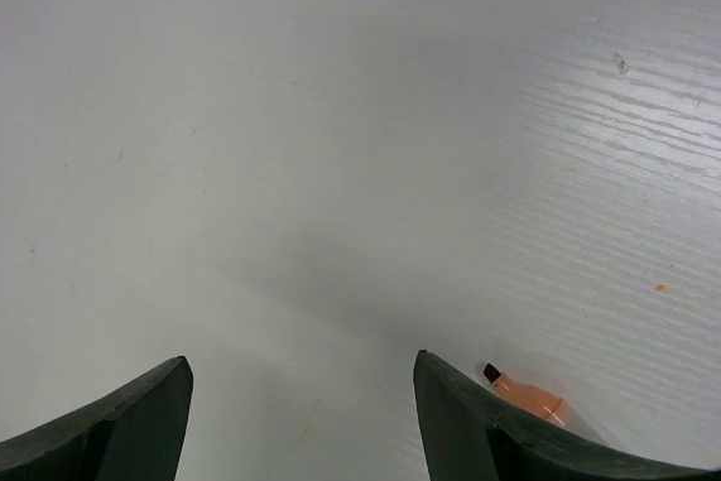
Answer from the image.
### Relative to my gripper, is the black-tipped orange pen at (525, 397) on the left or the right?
right

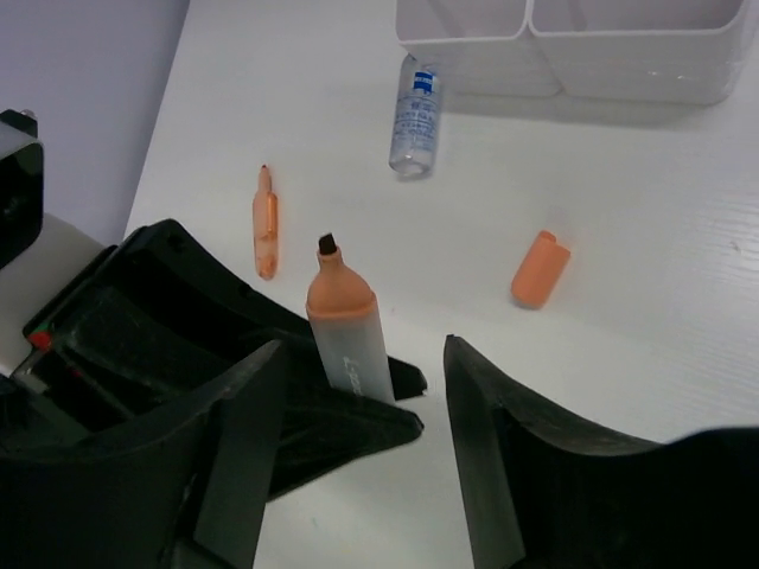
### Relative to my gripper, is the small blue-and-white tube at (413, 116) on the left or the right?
right

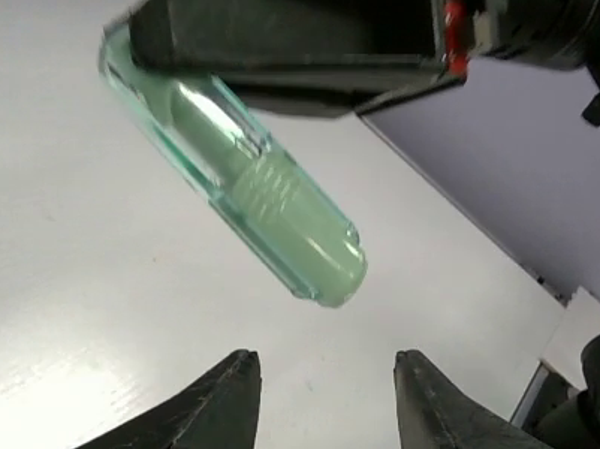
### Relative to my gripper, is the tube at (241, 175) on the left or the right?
left

